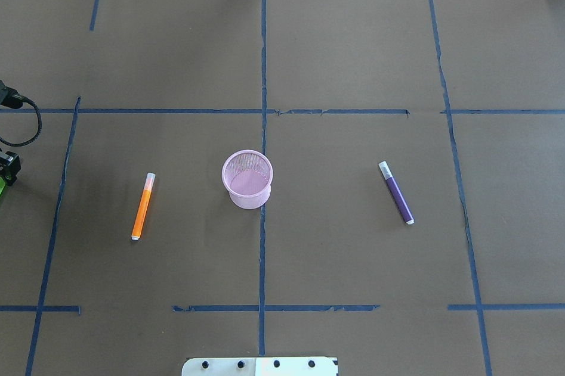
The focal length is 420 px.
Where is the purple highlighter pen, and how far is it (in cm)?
(395, 192), 82.7 cm
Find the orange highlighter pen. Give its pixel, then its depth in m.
(140, 217), 0.803 m
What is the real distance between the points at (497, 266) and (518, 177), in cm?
19.3
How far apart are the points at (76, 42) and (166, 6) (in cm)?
22.2
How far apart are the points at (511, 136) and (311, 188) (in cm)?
44.6
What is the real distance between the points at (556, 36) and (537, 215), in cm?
45.2
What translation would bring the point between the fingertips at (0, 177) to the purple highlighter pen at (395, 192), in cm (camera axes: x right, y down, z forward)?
78.5, 2.9, -0.5
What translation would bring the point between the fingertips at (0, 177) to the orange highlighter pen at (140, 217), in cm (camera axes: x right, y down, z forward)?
28.7, 7.6, -2.8
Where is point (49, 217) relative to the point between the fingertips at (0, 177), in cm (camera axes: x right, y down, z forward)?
10.4, 7.7, -1.4
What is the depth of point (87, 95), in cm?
90.3
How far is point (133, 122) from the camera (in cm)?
88.8
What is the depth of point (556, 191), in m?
0.84
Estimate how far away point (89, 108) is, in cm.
89.6
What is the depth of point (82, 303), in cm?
75.8
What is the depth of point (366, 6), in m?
0.99
